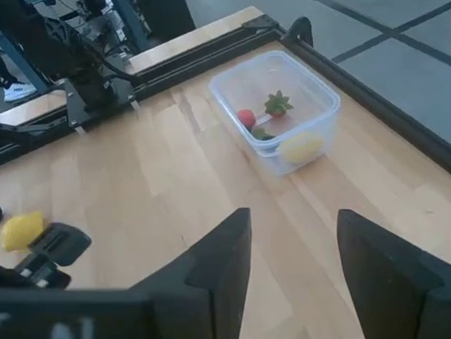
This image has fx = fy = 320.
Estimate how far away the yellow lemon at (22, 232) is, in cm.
43.6
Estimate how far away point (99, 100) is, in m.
0.582
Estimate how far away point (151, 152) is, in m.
0.520
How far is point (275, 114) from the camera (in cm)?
49.5
